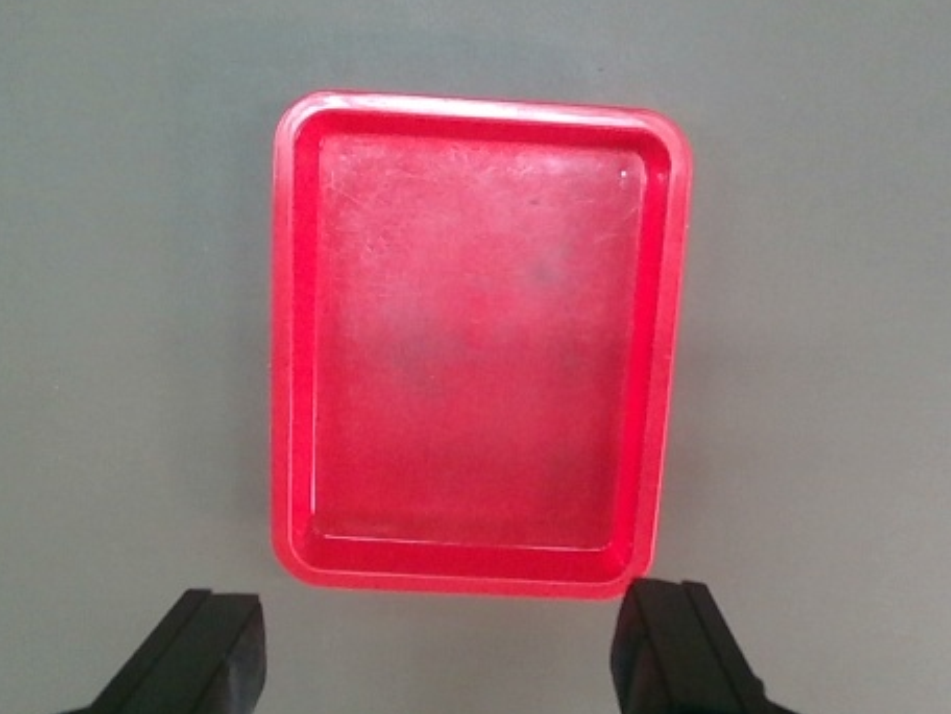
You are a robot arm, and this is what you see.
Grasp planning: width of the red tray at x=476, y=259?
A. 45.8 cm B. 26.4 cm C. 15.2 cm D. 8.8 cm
B. 26.4 cm
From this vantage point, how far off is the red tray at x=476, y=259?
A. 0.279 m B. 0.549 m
B. 0.549 m
